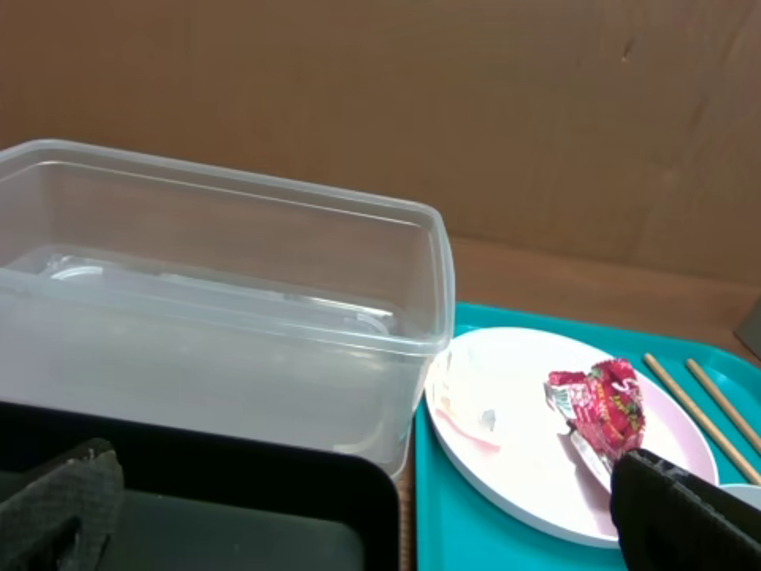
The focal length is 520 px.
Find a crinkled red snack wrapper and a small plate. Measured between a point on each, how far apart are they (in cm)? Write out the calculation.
Crinkled red snack wrapper: at (595, 397), depth ≈ 34.1 cm
Small plate: at (514, 457), depth ≈ 31.9 cm
Gap across the image ≈ 6.8 cm
Depth gap = 34.1 - 31.9 = 2.2 cm
Distance = sqrt(gap across the image^2 + depth gap^2) = sqrt(6.8^2 + 2.2^2) = 7.1 cm
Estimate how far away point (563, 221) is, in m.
0.61
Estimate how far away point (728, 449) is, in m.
0.35
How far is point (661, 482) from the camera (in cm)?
8.1
